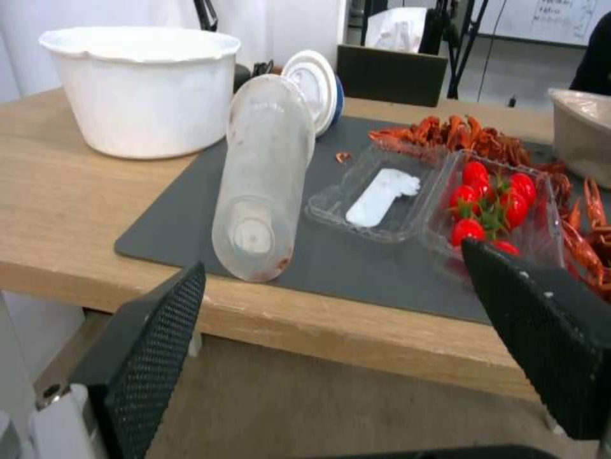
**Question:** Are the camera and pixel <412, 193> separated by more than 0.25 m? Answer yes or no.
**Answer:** yes

